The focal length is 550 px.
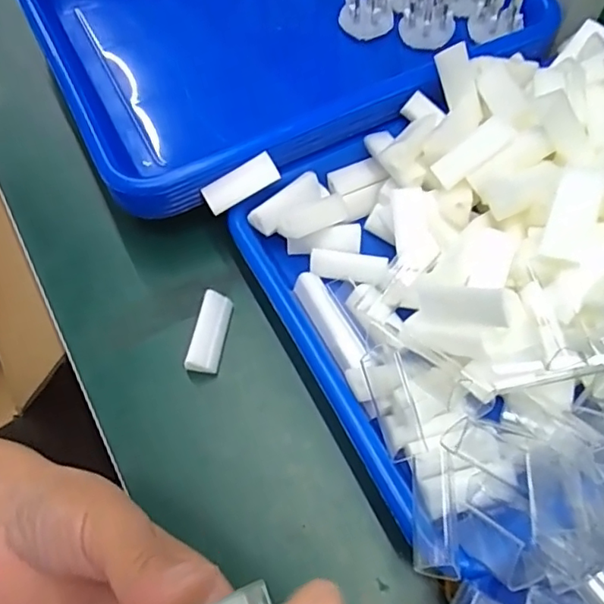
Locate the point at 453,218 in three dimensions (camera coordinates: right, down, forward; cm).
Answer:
(8.4, -4.7, 30.7)

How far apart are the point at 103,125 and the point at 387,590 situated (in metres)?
0.320

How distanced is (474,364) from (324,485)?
0.100 m

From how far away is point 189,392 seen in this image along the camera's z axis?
0.309m

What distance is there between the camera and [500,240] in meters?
0.286

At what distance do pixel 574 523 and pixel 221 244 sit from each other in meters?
0.249

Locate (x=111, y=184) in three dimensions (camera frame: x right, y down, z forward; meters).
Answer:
(-0.109, -0.067, 0.315)

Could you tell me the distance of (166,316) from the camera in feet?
1.093

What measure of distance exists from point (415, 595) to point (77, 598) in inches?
6.44

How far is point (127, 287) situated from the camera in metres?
0.347

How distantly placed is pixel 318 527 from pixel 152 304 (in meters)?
0.163

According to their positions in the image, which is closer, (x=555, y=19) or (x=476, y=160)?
(x=476, y=160)

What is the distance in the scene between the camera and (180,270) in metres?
0.353

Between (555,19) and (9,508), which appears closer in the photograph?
(9,508)

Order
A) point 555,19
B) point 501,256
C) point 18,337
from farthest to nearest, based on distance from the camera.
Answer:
point 18,337
point 555,19
point 501,256

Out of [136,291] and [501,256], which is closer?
[501,256]

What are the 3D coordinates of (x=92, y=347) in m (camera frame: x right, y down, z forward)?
(-0.120, 0.026, 0.316)

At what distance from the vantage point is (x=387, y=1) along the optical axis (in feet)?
1.294

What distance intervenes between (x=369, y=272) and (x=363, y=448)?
100mm

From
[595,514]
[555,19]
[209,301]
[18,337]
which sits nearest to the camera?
[595,514]

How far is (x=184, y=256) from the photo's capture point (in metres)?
0.358

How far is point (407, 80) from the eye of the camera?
1.144ft

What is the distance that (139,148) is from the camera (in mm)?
356
